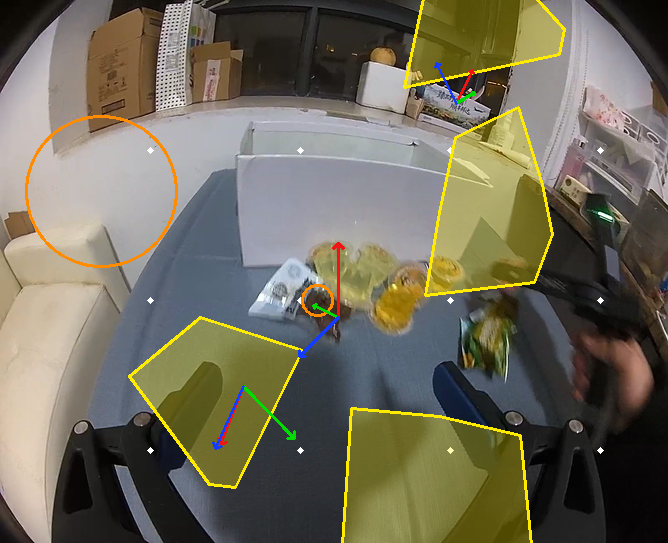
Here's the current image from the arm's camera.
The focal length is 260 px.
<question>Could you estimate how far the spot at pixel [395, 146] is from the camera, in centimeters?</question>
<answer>38.8</answer>
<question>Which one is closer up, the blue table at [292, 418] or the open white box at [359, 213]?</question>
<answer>blue table</answer>
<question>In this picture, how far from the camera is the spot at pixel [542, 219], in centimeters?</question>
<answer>68.9</answer>
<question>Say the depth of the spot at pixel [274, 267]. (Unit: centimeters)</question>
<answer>26.7</answer>
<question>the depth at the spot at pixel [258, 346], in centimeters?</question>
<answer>20.0</answer>
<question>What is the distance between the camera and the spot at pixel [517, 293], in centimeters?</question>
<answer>30.3</answer>
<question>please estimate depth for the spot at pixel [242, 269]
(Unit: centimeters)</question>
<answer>25.9</answer>
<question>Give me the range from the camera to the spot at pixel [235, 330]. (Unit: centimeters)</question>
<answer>20.7</answer>
